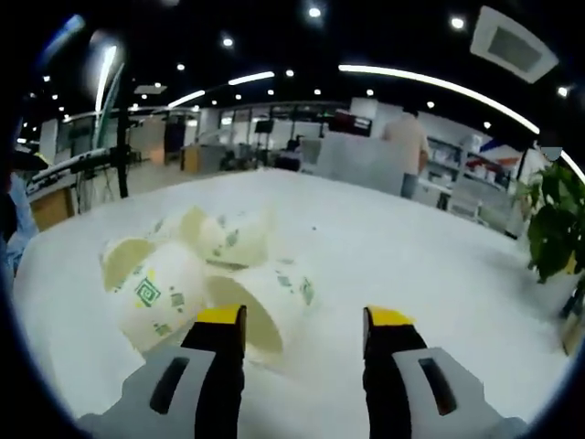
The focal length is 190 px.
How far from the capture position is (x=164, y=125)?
4342mm

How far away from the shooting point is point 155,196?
0.428m

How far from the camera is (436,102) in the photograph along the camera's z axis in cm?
329.1

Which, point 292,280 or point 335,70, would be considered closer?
point 292,280

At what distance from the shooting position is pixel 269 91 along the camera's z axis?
15.653ft

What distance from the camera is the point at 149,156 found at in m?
4.386

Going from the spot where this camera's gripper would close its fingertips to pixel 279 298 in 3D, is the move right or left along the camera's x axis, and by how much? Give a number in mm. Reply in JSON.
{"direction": "left", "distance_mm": 25}

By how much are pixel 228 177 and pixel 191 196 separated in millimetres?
272

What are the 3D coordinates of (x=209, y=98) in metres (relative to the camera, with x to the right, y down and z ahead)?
(-2.822, -3.782, 4.532)

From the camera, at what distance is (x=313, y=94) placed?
474.4cm

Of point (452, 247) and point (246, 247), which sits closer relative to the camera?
point (246, 247)

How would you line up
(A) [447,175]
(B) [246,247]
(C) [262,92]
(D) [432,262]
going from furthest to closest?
(C) [262,92]
(A) [447,175]
(D) [432,262]
(B) [246,247]

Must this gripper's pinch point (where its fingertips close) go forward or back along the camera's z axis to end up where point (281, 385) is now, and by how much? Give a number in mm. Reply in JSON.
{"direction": "back", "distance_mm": 27}

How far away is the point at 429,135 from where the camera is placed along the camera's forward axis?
3.672m

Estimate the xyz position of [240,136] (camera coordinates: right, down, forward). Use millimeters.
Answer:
(-1816, -2530, 5141)

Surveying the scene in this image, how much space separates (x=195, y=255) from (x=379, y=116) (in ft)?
17.351

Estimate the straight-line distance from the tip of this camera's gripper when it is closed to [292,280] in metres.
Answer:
0.024

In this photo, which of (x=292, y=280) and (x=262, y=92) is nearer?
(x=292, y=280)

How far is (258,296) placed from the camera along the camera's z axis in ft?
0.327

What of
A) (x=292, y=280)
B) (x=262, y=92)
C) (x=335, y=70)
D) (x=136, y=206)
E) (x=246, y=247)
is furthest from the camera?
(x=262, y=92)

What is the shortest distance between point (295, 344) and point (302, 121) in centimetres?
579.4

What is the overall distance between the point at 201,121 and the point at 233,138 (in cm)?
124.9

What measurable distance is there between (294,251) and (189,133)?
6344 millimetres

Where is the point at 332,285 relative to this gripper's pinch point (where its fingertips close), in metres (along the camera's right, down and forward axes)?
(0.024, 0.019, 0.089)

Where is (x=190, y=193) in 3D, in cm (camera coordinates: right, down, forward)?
(-31.3, -8.1, 47.5)

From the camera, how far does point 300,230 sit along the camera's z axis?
350 millimetres

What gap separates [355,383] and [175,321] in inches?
5.51
